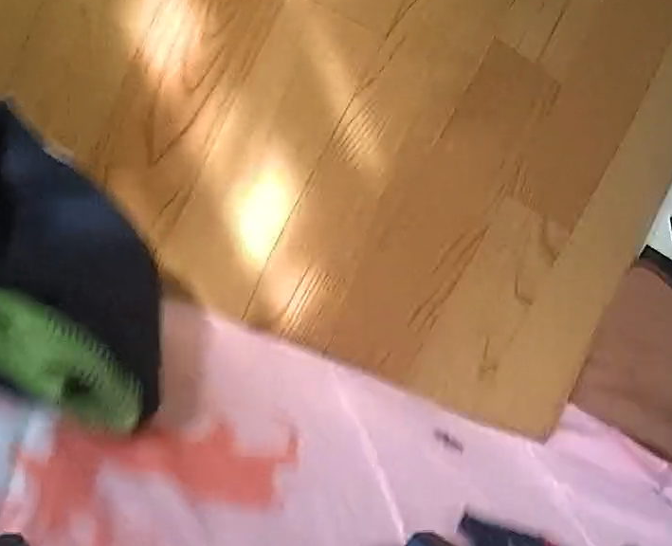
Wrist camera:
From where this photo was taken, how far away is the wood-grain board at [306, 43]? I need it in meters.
Roughly 0.561 meters

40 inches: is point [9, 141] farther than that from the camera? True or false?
False

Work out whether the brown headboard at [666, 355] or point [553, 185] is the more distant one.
The brown headboard at [666, 355]

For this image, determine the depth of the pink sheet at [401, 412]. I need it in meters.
Roughly 0.631 meters

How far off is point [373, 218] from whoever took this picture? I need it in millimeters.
Roughly 636 millimeters

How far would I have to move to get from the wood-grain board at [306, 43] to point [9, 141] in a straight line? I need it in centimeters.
Roughly 25.9 centimeters

